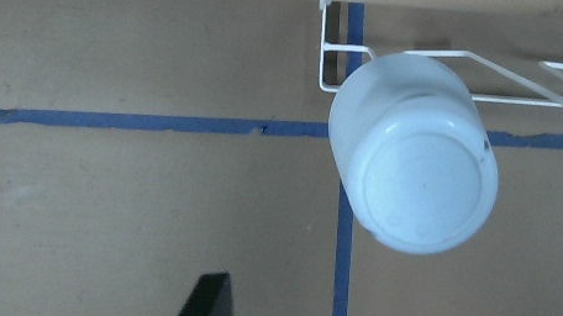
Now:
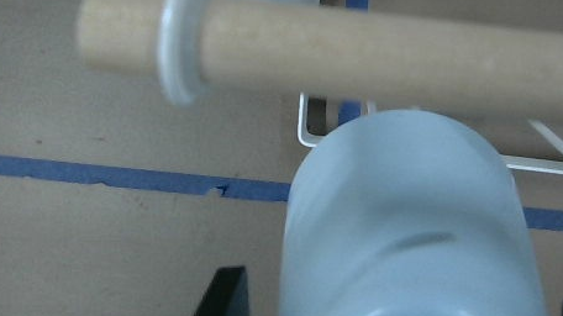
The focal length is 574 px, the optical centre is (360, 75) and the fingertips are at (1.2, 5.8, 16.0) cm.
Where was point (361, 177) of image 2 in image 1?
[384, 78]
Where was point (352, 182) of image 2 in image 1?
[379, 81]
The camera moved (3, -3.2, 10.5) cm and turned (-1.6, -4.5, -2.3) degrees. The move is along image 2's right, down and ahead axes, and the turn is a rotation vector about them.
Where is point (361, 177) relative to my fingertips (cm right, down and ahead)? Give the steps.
In image 1: (384, 78)
Lens distortion: small
Without the rotation = (384, 78) rotated by (1.6, 4.5, 2.3) degrees = (430, 64)
Parallax in y = 64 − 177 = -113 px
Pixels from centre = 64 − 75 = -11 px
Depth = (focal length × move down − pixels from centre × move ahead) / parallax = (574 × (-3.2) − (-11) × 10.5) / (-113) = (-1836.8 − (-115.5)) / (-113) = -1721.3 / (-113) = 15.2 cm
Right of the camera = (x − centre x) × depth / focal length = (361 − 360) × 15.2 / 574 = 0.0 cm
Down from the camera = (y − centre y) × depth / focal length = (177 − 75) × 15.2 / 574 = 2.7 cm
Offset = (right, down, depth) − fingertips = (0.0, 2.7, 15.2) − (1.2, 5.8, 16.0) = (-1.2, -3.1, -0.8) cm
Between the fingers? no
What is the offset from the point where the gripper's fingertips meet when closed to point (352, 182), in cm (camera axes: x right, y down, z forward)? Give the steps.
In image 1: (379, 81)
Lens distortion: small
Without the rotation = (379, 81) rotated by (1.6, 4.5, 2.3) degrees = (424, 67)
Parallax in y = 67 − 182 = -115 px
Pixels from centre = 67 − 75 = -8 px
Depth = (focal length × move down − pixels from centre × move ahead) / parallax = (574 × (-3.2) − (-8) × 10.5) / (-115) = (-1836.8 − (-84)) / (-115) = -1752.8 / (-115) = 15.2 cm
Right of the camera = (x − centre x) × depth / focal length = (352 − 360) × 15.2 / 574 = -0.2 cm
Down from the camera = (y − centre y) × depth / focal length = (182 − 75) × 15.2 / 574 = 2.8 cm
Offset = (right, down, depth) − fingertips = (-0.2, 2.8, 15.2) − (1.2, 5.8, 16.0) = (-1.4, -3.0, -0.8) cm
Between the fingers? no
